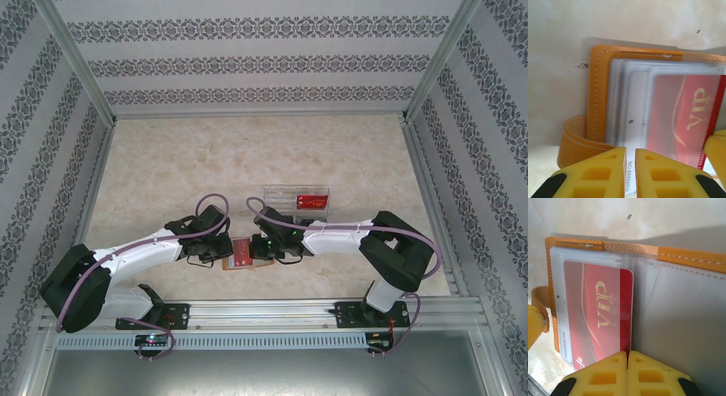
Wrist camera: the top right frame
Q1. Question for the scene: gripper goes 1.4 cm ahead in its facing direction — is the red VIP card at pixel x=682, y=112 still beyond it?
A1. yes

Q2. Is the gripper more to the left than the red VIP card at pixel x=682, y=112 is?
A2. yes

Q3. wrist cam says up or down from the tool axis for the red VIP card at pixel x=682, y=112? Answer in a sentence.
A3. Move the hand up.

